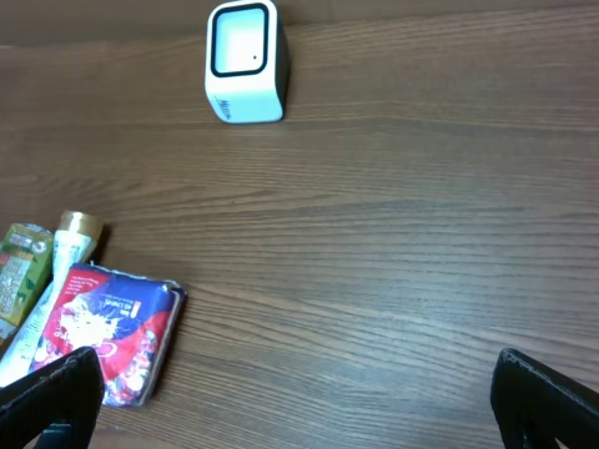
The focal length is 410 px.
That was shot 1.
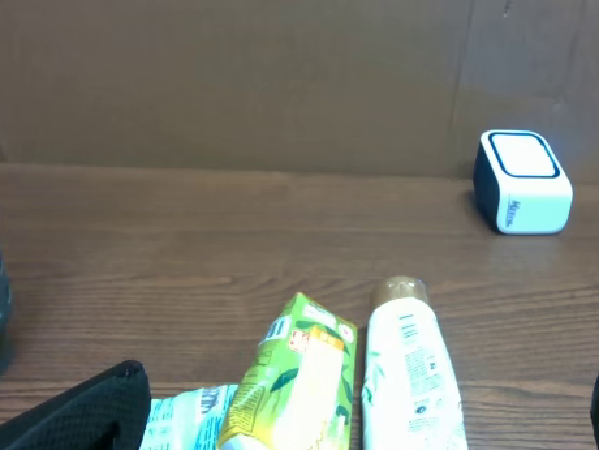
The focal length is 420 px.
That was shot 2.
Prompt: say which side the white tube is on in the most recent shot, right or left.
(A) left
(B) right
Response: B

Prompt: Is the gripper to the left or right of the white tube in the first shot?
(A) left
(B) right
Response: B

